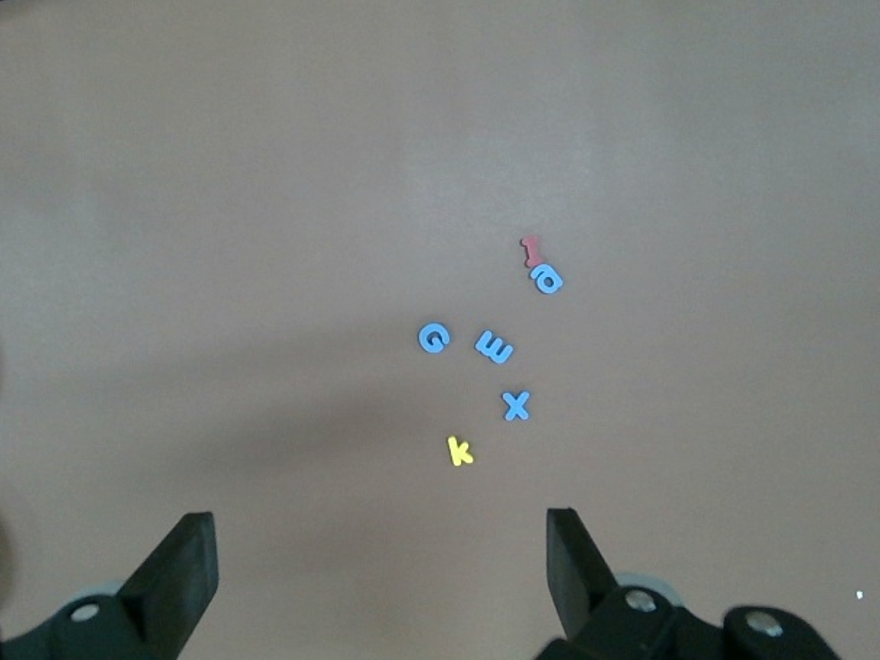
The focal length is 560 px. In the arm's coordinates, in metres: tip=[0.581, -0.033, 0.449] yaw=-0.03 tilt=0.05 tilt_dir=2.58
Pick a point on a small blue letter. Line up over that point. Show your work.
Small blue letter: pixel (434, 334)
Where the gripper would land: (422, 330)
Offset right in the picture ≈ 0.013 m
Offset up in the picture ≈ -0.005 m
Picture right, in the arm's axes = (cos(yaw), sin(yaw)) = (cos(-0.03), sin(-0.03)) = (1.000, -0.030)
Picture up, in the arm's axes = (-sin(yaw), cos(yaw)) = (0.030, 1.000)
Move = offset right × picture right + offset up × picture up = 0.013 × (1.000, -0.030) + (-0.005) × (0.030, 1.000) = (0.013, -0.005) m
Target = tip + move = (0.581, -0.033) + (0.013, -0.005) = (0.594, -0.038) m
Length of the move = √(0.013² + (-0.005)²) = 0.014 m
Lined up to begin with (within 0.02 m)? 0.014 < 0.02, so yes
